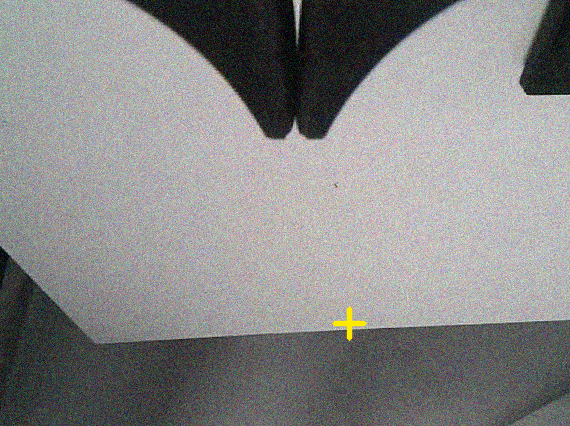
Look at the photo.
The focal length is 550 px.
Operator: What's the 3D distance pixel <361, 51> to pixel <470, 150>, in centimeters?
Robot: Roughly 32.5 centimeters
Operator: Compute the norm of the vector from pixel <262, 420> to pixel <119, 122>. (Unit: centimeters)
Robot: Roughly 56.1 centimeters
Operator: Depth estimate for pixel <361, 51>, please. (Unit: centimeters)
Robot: Roughly 7.9 centimeters
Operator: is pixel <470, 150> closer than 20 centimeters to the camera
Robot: No
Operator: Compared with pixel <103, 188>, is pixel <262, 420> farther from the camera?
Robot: Yes
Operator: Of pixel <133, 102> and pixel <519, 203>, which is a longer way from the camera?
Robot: Pixel <519, 203>
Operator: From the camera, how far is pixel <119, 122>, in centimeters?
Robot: Roughly 35.2 centimeters
